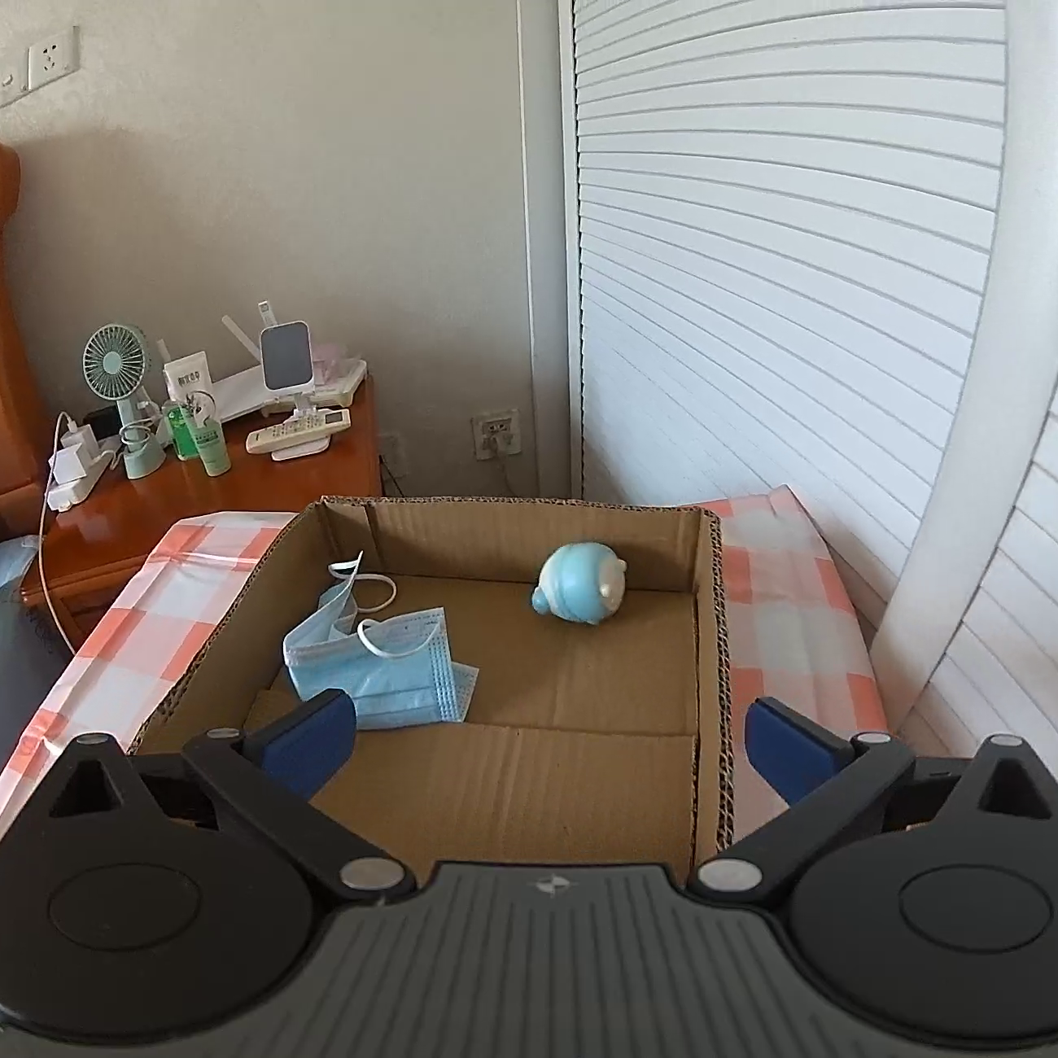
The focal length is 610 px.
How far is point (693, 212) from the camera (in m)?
0.510
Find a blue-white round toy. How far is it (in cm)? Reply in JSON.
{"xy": [583, 578], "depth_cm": 33.6}
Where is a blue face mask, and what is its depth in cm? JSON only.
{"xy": [394, 666], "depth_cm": 29.5}
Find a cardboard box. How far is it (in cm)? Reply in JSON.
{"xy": [593, 744], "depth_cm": 29.2}
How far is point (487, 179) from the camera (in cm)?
79.5
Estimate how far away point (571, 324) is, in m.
0.930
